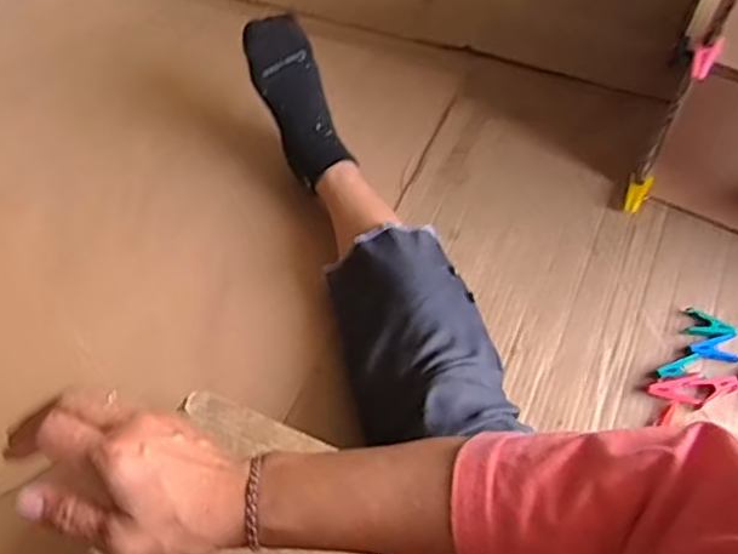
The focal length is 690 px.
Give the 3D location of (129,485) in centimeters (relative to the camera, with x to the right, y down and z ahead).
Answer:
(-11.7, 10.2, 33.0)

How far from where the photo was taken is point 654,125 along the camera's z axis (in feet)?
2.83

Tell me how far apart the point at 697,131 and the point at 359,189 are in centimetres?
48.4

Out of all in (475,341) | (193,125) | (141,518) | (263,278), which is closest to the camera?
(141,518)

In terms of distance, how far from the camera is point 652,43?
3.116 feet

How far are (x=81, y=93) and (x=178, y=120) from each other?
0.474ft

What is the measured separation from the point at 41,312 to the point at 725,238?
781 mm

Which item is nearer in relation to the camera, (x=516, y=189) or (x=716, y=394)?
(x=716, y=394)

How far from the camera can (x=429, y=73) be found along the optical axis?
917mm

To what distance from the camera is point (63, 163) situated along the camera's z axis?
2.836 feet

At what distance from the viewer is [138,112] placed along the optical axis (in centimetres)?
89.4

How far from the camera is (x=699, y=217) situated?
2.714 ft

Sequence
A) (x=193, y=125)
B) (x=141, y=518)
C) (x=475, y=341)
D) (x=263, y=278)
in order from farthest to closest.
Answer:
(x=193, y=125)
(x=263, y=278)
(x=475, y=341)
(x=141, y=518)

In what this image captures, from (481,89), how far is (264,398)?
48.9cm

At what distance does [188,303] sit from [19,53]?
0.46 metres

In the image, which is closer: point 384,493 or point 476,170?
point 384,493

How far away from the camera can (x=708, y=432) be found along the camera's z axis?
0.30 metres

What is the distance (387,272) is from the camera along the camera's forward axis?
693mm

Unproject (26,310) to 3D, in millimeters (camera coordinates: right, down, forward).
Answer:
(-382, 38, 755)

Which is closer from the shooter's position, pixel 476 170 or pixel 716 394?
pixel 716 394

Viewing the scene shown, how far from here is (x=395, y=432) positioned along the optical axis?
1.993ft

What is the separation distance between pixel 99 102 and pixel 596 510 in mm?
818

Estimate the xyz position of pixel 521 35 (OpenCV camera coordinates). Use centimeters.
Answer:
(22.2, -35.2, 102.6)
